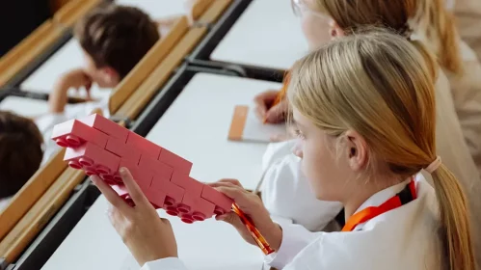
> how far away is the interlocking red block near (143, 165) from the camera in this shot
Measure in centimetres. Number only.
148.4
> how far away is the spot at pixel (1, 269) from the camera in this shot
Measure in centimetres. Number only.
164.0
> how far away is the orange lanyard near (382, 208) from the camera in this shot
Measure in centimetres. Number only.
143.3
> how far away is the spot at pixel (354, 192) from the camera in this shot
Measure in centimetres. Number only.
148.2
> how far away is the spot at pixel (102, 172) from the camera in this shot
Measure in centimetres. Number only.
144.9
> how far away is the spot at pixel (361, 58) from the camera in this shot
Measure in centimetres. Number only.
141.3
